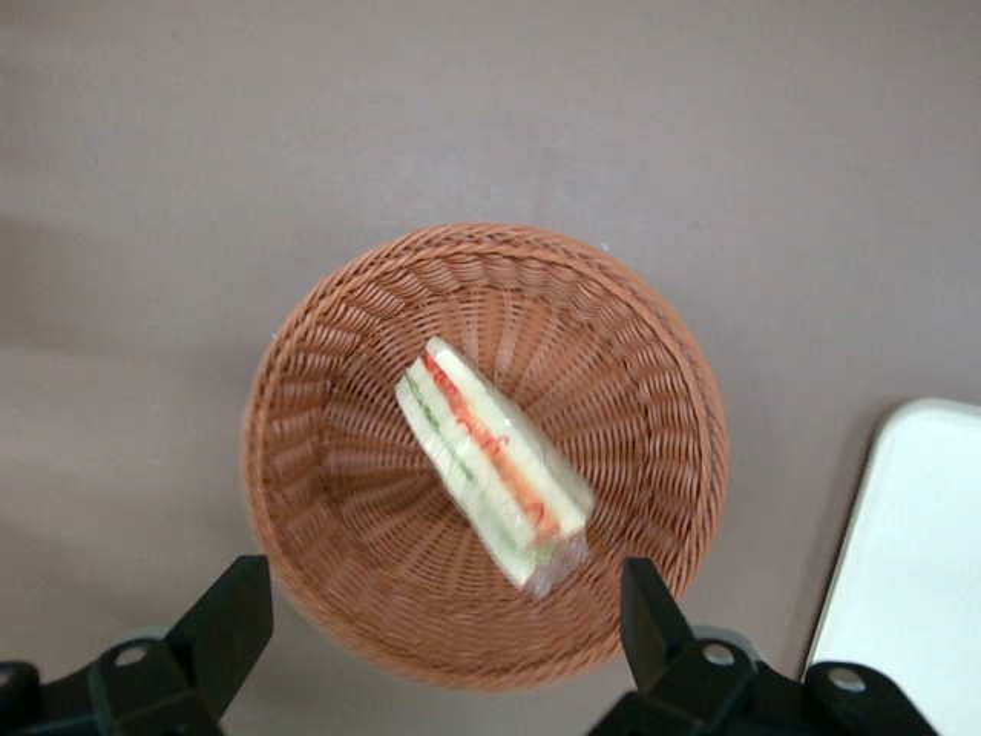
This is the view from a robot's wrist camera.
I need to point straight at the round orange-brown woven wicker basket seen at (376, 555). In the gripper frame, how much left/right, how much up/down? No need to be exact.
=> The alignment correction needed for the round orange-brown woven wicker basket seen at (376, 555) in gripper coordinates is 3 in left and 5 in down.
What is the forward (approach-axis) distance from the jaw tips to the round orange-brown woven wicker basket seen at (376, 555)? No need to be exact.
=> Around 9 in to go.
